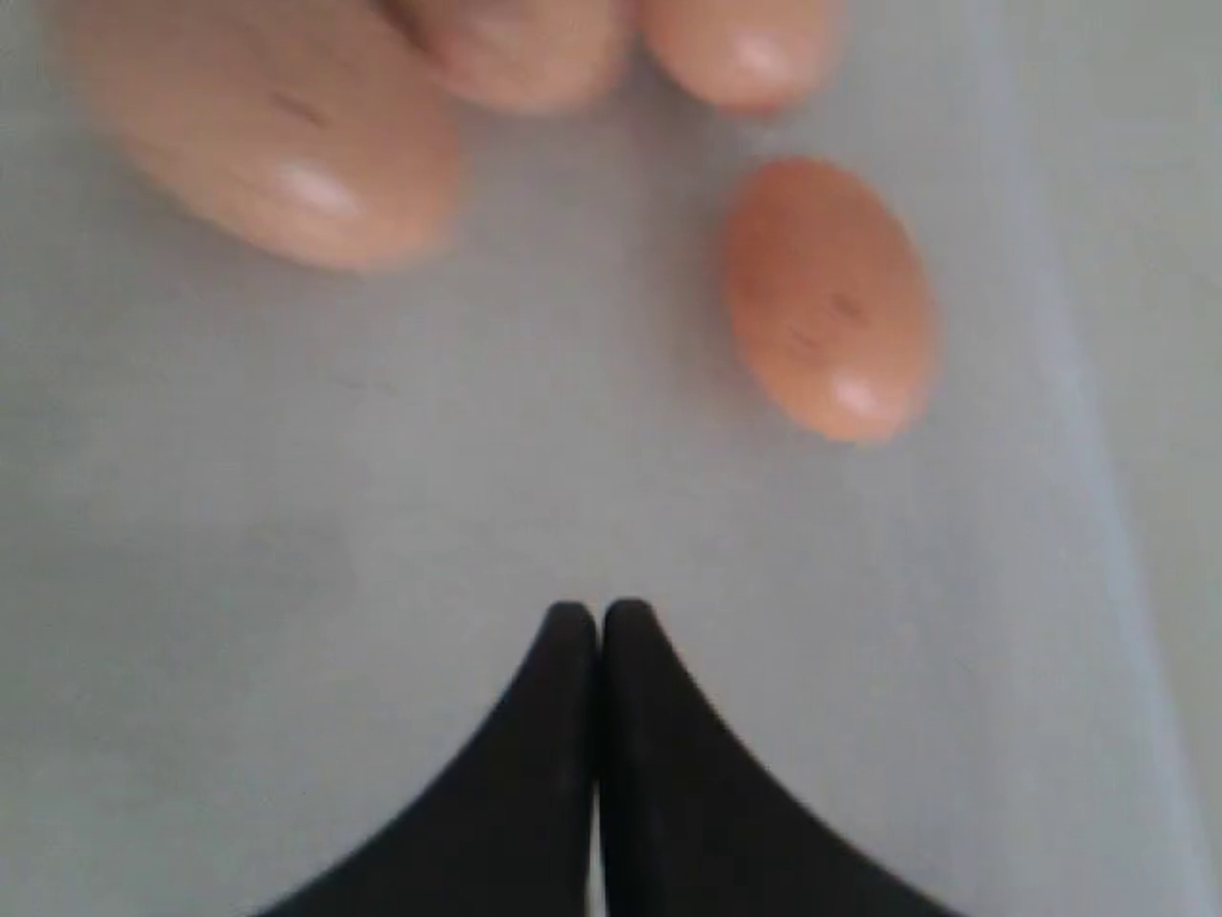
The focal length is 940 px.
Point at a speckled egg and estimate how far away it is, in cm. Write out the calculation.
Pixel: (831, 295)
Edge pixels: (791, 157), (865, 440)
Apparent size = √((865 - 791)² + (440 - 157)²) = 293 px
Real size ≈ 6.1 cm
Distance from the camera = focal length × real size / apparent size = 940 × 6.1 / 293 = 19.6 cm
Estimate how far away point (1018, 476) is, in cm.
27.3
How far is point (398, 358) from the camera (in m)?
0.187
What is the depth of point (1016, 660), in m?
0.267
